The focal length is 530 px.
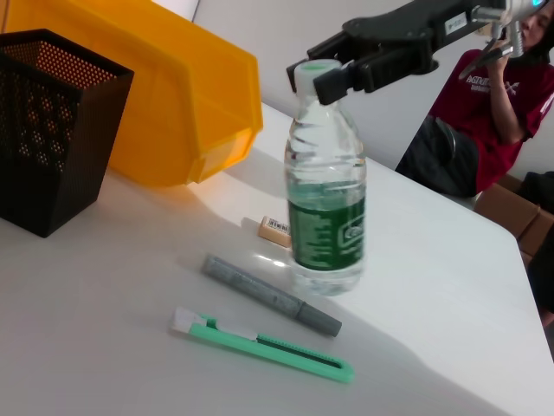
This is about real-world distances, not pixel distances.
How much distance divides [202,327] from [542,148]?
275.3cm

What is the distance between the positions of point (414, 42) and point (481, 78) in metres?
1.87

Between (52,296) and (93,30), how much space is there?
21.3 cm

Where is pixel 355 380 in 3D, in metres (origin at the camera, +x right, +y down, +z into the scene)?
(0.057, 0.115, 0.359)

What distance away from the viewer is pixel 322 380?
13.60 inches

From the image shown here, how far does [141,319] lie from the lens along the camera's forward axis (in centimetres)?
32.5

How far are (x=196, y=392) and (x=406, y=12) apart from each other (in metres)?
0.28

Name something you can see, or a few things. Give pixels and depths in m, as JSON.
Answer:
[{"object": "small tan eraser", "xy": [274, 230], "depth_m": 0.469}]

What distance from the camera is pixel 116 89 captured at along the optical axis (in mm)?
349

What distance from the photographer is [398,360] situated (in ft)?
1.31

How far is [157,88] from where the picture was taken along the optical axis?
1.350 ft

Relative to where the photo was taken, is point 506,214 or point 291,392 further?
point 506,214

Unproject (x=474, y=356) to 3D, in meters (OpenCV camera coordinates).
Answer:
(0.171, 0.123, 0.447)

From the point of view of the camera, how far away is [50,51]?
1.226 ft

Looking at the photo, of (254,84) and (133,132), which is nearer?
(133,132)

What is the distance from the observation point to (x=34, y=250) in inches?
13.33

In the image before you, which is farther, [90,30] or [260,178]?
[260,178]

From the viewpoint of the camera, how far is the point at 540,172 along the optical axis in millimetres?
2706
